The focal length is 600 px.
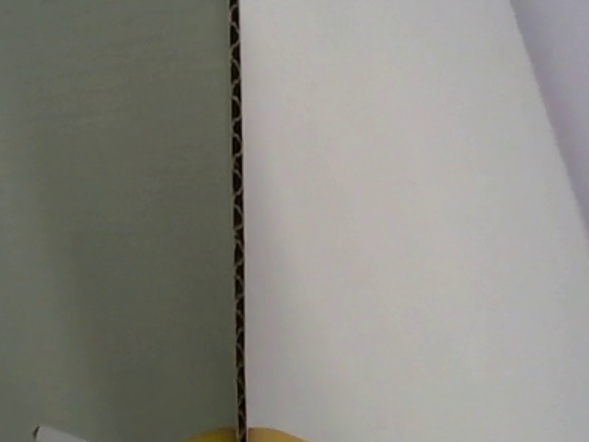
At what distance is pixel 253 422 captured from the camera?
0.838 ft

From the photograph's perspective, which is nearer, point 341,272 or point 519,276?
point 341,272

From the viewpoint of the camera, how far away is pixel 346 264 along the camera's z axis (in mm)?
316

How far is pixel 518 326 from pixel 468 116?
0.148 m

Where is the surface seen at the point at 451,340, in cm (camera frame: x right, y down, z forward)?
(9.2, 7.1, 36.2)

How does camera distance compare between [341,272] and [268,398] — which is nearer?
[268,398]

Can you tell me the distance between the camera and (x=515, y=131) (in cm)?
47.1

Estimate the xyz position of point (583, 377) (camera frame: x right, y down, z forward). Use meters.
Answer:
(0.213, 0.116, 0.460)

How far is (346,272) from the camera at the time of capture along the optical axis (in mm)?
315

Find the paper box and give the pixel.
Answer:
(47, 174)

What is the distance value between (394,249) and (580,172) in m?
0.234

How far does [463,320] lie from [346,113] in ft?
0.480

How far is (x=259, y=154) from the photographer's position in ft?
0.955

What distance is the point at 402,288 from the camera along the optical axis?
34.2 centimetres

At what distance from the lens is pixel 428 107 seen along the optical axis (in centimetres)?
40.1

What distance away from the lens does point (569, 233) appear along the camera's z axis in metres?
0.494

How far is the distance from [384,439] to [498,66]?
0.308 m

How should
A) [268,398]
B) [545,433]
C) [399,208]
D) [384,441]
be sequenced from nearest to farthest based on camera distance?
1. [268,398]
2. [384,441]
3. [399,208]
4. [545,433]
